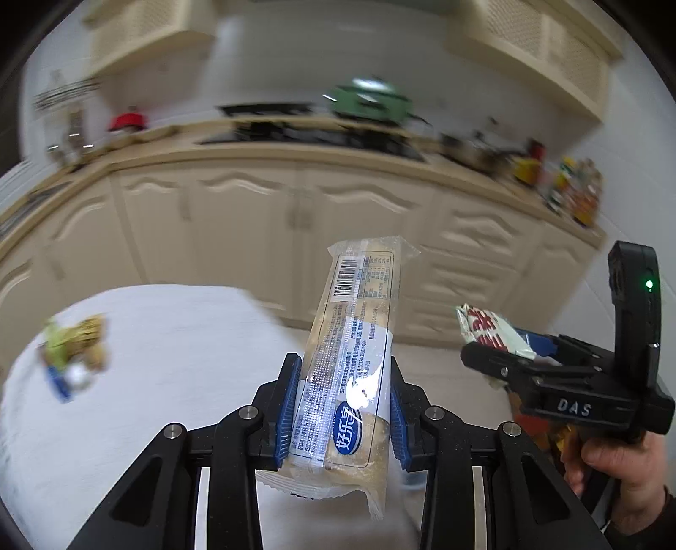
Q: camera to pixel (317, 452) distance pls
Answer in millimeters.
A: 78 mm
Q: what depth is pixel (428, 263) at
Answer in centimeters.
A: 69.9 cm
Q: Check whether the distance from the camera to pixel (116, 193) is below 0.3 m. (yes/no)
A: no
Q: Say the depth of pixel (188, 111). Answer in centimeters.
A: 94.8 cm
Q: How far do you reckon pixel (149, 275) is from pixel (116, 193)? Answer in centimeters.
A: 36.7 cm
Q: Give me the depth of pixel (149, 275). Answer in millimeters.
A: 854 mm
